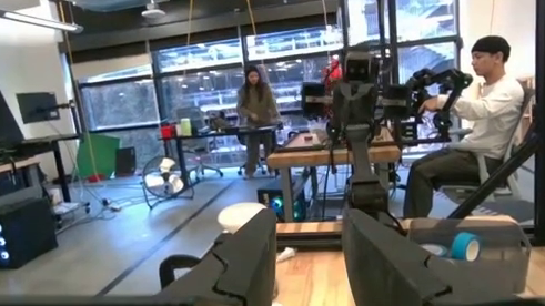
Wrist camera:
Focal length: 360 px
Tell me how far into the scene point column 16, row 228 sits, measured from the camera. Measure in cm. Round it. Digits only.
306
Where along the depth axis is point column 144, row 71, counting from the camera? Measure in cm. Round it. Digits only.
526
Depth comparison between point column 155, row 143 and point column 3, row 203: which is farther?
point column 155, row 143
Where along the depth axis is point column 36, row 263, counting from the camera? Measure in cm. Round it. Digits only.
306
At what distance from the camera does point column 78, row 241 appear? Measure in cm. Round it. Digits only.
345
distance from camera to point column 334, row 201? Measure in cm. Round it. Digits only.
309
